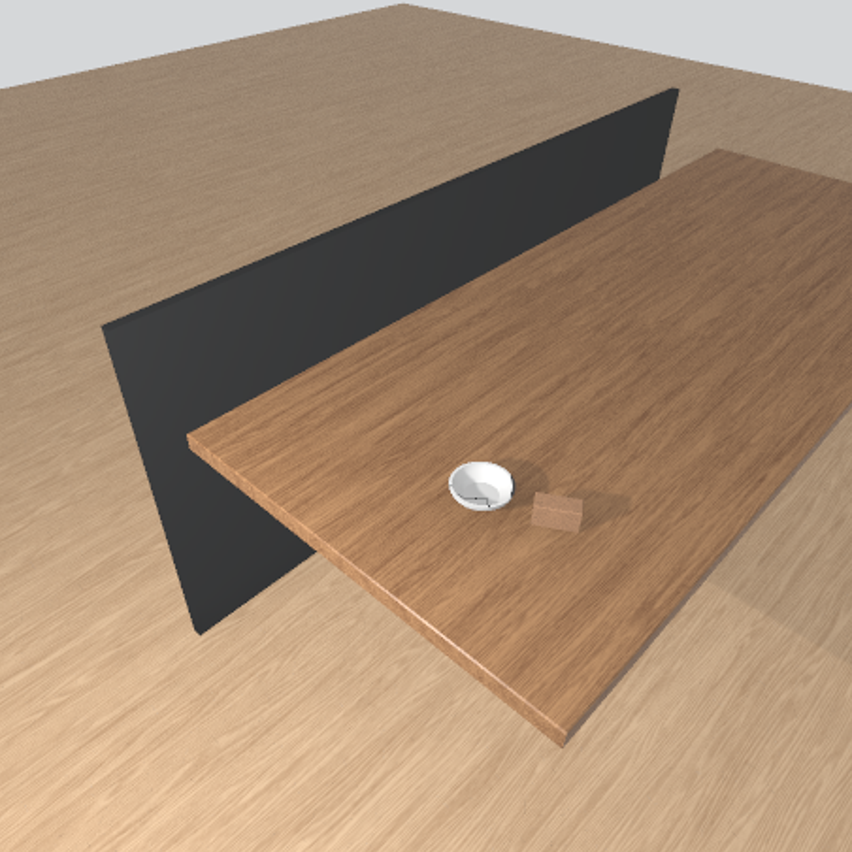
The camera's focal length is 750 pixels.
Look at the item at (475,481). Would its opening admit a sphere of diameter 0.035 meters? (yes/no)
yes
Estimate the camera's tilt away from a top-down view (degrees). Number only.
51
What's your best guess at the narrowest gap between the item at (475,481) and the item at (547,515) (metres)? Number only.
0.024
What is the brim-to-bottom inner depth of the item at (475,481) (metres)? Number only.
0.019
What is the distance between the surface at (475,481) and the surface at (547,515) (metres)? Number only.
0.108
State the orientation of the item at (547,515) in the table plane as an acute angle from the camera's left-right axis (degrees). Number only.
12
